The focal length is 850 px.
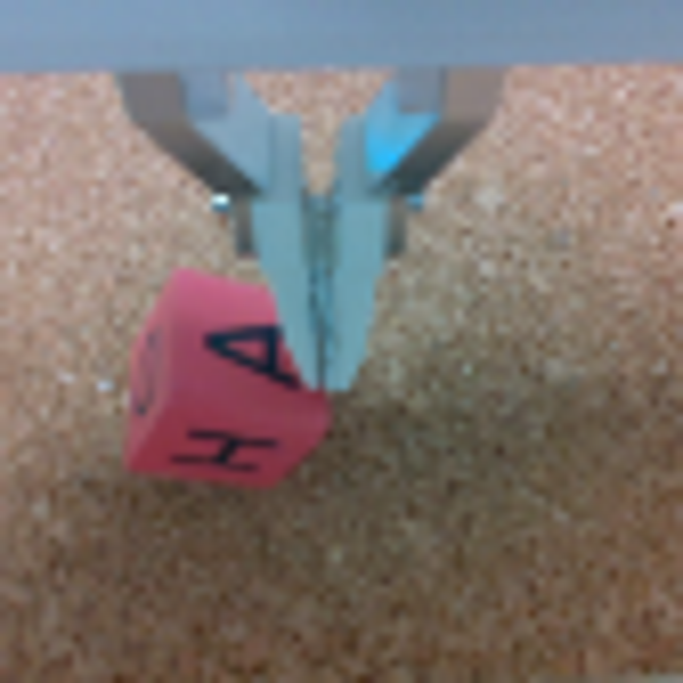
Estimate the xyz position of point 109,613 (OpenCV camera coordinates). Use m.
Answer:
(-0.055, 0.062, 0.197)

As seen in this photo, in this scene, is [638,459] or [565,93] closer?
[638,459]

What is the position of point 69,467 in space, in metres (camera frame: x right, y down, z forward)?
(-0.071, 0.032, 0.218)

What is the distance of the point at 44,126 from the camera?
11.15 inches

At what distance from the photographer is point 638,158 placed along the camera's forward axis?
9.54 inches

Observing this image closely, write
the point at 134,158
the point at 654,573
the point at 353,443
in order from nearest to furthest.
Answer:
the point at 654,573
the point at 353,443
the point at 134,158

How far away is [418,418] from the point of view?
21.1 centimetres

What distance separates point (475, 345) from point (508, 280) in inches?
0.86

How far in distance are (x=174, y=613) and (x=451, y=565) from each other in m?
0.063

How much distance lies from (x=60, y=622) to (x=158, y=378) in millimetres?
66

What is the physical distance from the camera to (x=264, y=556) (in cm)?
19.9

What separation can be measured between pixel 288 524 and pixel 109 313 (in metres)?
0.083

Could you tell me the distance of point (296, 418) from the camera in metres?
0.173

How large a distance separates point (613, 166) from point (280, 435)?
0.130 m

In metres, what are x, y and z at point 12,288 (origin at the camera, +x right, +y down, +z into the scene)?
(-0.098, -0.016, 0.250)

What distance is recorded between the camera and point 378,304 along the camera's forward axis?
22.9 centimetres

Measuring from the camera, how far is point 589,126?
0.825ft

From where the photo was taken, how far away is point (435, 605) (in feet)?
0.616

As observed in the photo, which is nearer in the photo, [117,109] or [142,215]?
[142,215]

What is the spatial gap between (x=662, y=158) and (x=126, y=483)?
170 millimetres

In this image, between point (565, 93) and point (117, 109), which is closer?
point (565, 93)

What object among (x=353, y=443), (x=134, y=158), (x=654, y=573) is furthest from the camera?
(x=134, y=158)

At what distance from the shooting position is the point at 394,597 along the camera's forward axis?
0.623ft
